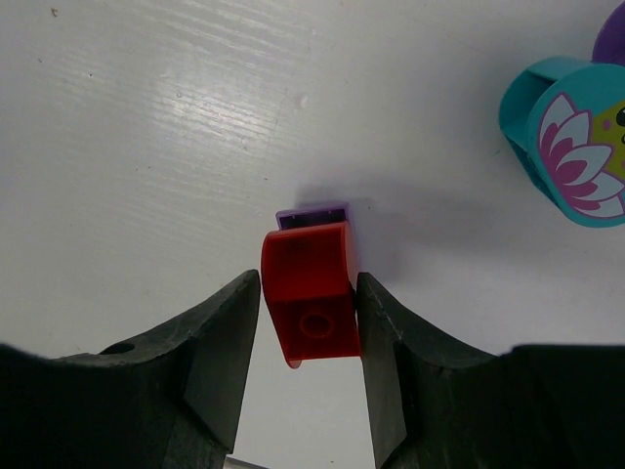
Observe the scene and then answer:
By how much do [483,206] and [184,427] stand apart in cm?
15.5

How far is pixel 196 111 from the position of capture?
0.170 meters

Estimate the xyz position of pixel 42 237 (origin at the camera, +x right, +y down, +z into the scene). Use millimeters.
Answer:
(-156, 3, 212)

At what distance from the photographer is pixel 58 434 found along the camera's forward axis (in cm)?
4.4

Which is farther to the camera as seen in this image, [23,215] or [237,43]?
[23,215]

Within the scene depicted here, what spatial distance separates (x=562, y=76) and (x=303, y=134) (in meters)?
0.099

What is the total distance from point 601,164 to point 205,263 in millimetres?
184

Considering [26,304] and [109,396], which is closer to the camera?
[109,396]

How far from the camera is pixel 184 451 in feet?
0.247

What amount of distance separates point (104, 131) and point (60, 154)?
0.030 m

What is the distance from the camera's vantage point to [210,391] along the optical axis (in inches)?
3.49

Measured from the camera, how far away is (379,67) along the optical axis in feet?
0.507

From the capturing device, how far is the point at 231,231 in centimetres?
19.8

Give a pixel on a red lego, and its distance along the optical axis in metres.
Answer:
(309, 303), 0.138 metres

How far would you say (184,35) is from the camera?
156 millimetres

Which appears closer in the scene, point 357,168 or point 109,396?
point 109,396

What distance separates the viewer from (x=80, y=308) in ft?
0.774

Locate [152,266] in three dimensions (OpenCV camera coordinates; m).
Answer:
(-0.094, 0.019, 0.214)
